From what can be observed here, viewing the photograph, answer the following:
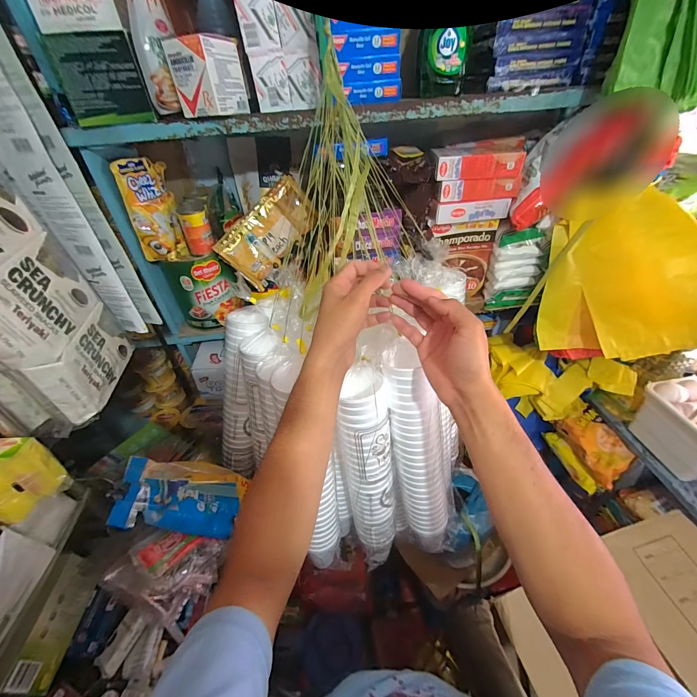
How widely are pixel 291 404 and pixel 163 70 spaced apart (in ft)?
1.651

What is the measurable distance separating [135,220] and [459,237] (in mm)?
636

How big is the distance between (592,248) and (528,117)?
0.359 metres

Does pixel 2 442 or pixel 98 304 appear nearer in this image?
pixel 2 442

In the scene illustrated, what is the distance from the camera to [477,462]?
0.332 m

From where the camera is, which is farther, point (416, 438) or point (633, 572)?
point (633, 572)

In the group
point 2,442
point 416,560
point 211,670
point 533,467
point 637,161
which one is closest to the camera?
point 211,670

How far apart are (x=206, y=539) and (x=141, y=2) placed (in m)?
0.753

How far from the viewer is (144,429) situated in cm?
67.4

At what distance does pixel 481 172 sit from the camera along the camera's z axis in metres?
0.569

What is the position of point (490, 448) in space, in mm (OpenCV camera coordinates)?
(146, 104, 320)

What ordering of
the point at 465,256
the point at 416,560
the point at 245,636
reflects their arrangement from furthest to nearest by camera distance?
the point at 416,560 → the point at 465,256 → the point at 245,636

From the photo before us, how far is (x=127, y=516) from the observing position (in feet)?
1.448

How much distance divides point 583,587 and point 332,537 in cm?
39.9

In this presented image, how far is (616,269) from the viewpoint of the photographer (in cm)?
55.1

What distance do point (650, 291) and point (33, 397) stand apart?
90.4cm

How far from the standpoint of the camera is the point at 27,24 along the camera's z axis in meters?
0.401

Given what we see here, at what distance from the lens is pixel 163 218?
0.598 metres

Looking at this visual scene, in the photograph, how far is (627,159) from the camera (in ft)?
1.661

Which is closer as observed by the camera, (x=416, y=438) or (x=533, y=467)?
(x=533, y=467)

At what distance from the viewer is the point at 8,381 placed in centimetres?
33.2

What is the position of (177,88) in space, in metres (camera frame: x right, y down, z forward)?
(-0.247, -0.376, 0.448)

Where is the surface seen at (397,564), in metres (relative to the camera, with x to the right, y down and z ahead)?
(0.160, 0.710, 1.016)
